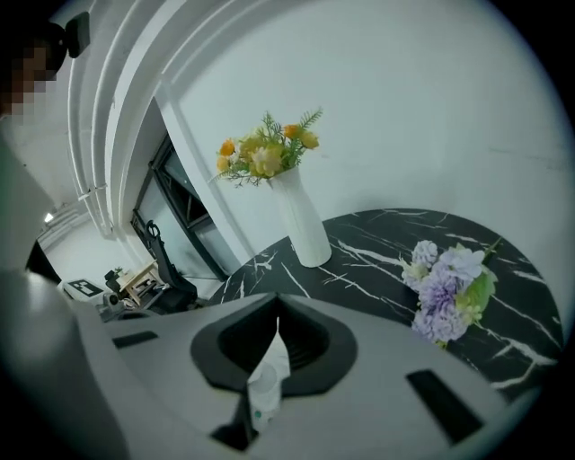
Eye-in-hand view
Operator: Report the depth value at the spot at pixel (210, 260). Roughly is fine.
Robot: roughly 158cm
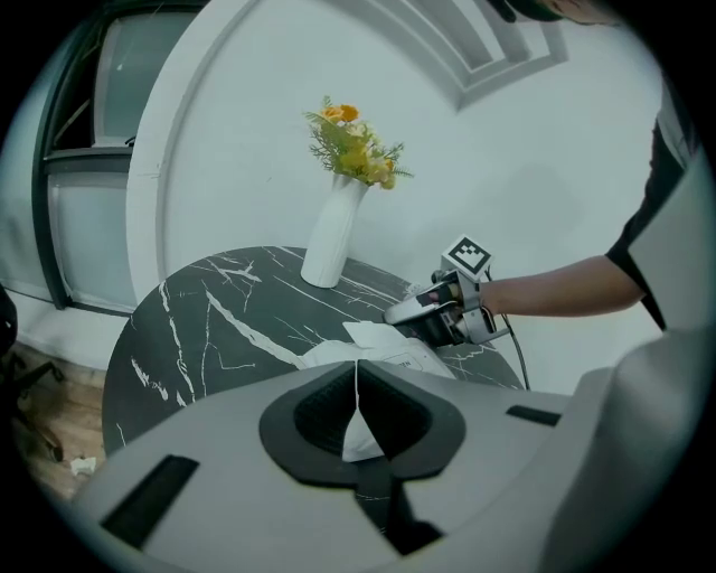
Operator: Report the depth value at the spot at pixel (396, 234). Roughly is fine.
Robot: roughly 76cm
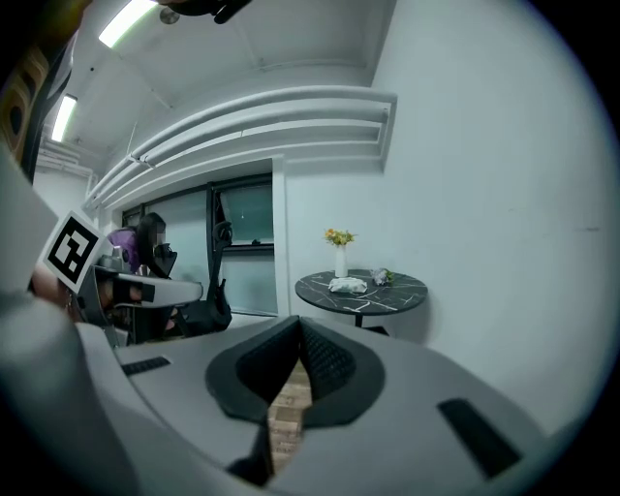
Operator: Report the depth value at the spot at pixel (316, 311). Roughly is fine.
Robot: roughly 131cm
